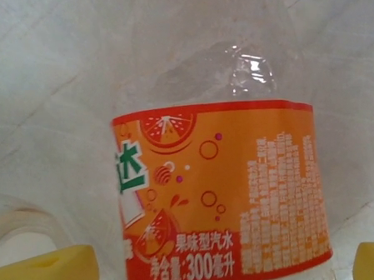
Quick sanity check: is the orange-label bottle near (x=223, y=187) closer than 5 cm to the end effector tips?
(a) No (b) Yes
b

